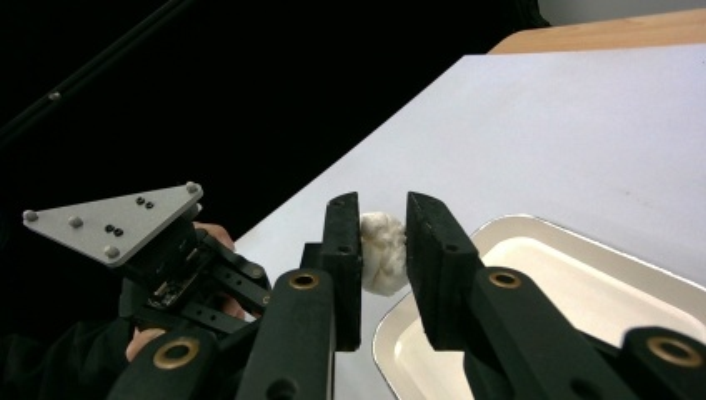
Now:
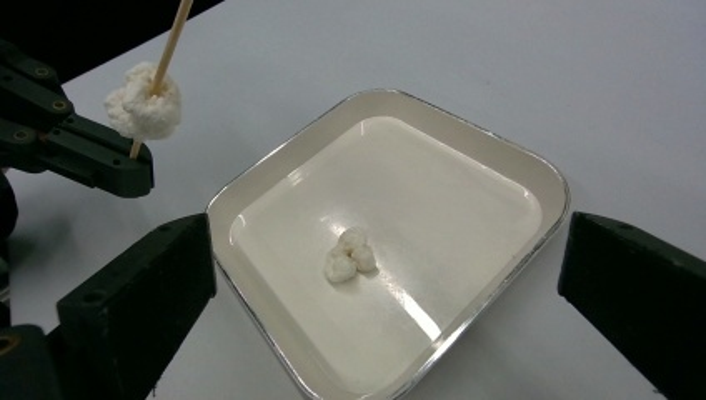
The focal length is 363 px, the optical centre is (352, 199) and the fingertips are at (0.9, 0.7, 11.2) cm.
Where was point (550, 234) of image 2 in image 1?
out of view
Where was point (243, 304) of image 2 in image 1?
out of view
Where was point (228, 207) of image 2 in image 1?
[391, 331]
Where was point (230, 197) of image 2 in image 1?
[392, 323]
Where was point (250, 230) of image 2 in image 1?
[408, 349]
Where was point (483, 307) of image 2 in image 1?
out of view
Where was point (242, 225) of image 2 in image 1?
[401, 346]
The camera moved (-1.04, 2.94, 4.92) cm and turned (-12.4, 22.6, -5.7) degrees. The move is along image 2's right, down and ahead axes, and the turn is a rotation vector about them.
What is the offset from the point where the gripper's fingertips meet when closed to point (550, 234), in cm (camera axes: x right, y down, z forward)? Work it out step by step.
In image 1: out of view, so can't triangulate
Depth by eye ≈ 15.0 cm
Right of the camera = (x − centre x) × depth ÷ focal length = (550 − 352) × 15.0 ÷ 363 = 8.2 cm
Down from the camera = (y − centre y) × depth ÷ focal length = (234 − 199) × 15.0 ÷ 363 = 1.4 cm
Offset = (right, down, depth) − fingertips = (8.2, 1.4, 15.0) − (0.9, 0.7, 11.2) = (7.3, 0.7, 3.8) cm
Would closing now pinch that exact spot? no
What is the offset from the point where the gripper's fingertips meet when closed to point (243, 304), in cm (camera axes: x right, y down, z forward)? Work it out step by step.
In image 1: out of view, so can't triangulate
Depth by eye ≈ 16.5 cm
Right of the camera = (x − centre x) × depth ÷ focal length = (243 − 352) × 16.5 ÷ 363 = -5.0 cm
Down from the camera = (y − centre y) × depth ÷ focal length = (304 − 199) × 16.5 ÷ 363 = 4.8 cm
Offset = (right, down, depth) − fingertips = (-5.0, 4.8, 16.5) − (0.9, 0.7, 11.2) = (-5.9, 4.1, 5.3) cm
Would closing now pinch that exact spot? no
